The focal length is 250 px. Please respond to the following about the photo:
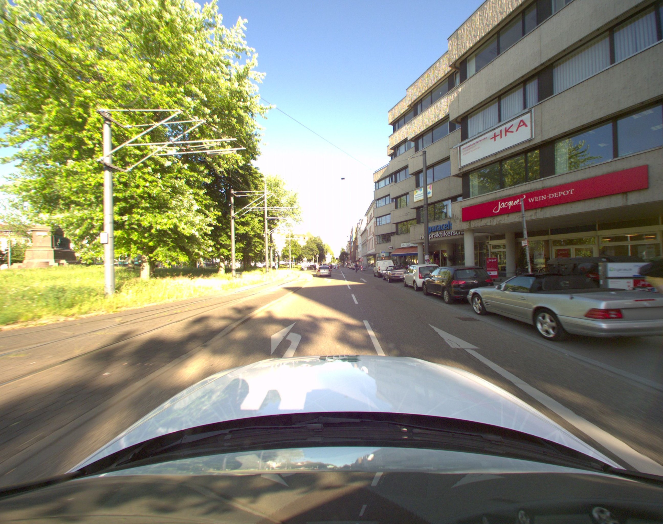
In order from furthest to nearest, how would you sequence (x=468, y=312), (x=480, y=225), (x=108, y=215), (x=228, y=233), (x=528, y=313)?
(x=228, y=233)
(x=480, y=225)
(x=108, y=215)
(x=468, y=312)
(x=528, y=313)

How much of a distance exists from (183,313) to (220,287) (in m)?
7.26

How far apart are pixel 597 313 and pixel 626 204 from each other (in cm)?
1004

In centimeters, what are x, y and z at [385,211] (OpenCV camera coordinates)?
(1021, -997, 5172)

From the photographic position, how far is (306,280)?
77.4ft

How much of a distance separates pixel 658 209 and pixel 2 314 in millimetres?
23807

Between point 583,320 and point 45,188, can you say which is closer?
point 583,320

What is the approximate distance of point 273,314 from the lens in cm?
748

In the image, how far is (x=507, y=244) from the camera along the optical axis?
19.2 m

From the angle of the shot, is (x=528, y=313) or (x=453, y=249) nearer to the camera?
(x=528, y=313)

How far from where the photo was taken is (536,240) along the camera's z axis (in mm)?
21847

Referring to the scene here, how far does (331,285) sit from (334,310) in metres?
9.87

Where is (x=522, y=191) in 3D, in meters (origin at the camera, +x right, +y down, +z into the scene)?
(10.20, -3.70, 13.56)

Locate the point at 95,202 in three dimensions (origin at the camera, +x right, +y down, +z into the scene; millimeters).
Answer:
(-12405, -2937, 12795)

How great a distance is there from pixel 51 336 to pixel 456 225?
19288mm

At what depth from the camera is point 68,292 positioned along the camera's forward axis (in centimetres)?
847

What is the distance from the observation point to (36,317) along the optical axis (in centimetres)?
666

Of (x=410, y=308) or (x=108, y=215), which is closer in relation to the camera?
(x=410, y=308)

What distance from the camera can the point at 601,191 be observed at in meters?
10.7

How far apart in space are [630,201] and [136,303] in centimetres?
1966

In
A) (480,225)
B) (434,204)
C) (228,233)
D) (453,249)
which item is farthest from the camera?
(453,249)

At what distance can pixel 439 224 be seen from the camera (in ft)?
80.6

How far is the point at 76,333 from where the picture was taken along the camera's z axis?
5.49m
